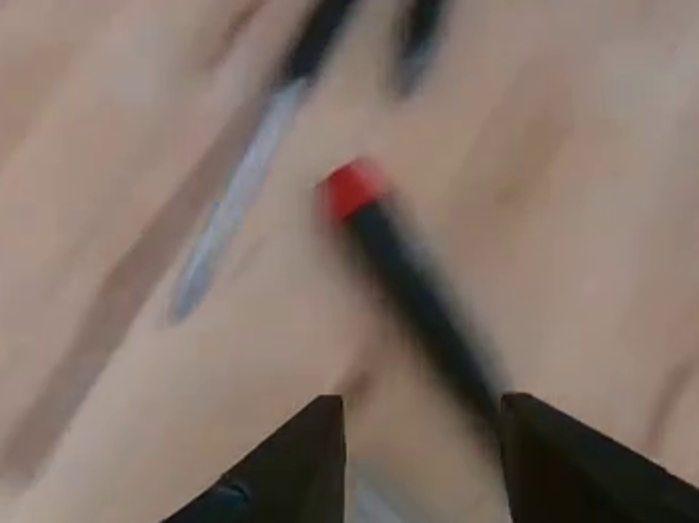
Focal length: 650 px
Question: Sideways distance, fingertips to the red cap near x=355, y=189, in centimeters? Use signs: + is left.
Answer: 1.2

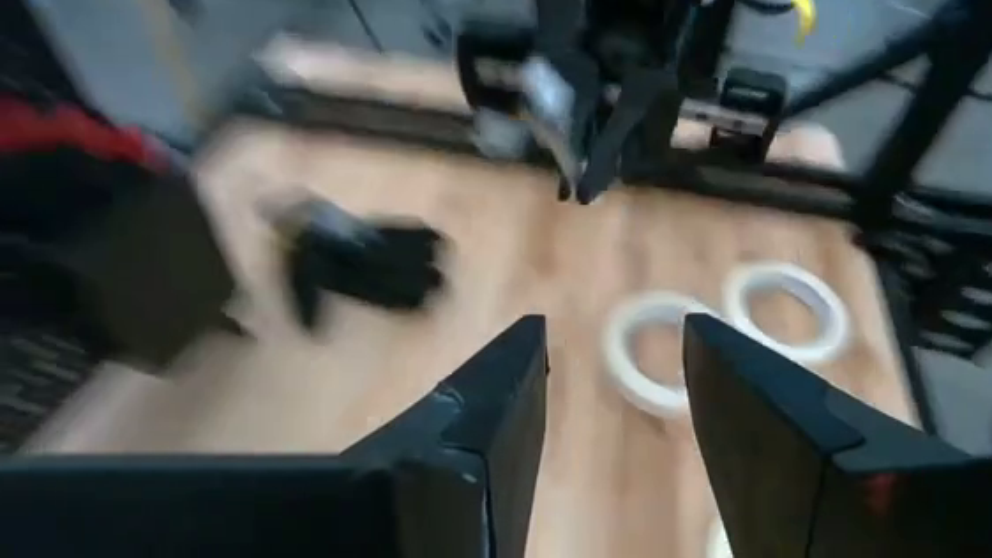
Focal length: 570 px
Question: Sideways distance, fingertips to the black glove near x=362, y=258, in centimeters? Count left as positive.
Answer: 19.0

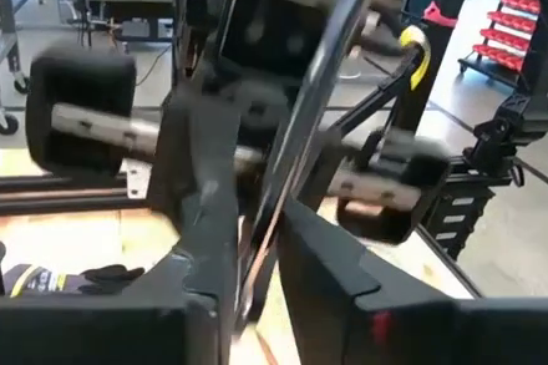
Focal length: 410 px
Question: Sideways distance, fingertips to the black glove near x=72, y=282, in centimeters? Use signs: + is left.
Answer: 18.1

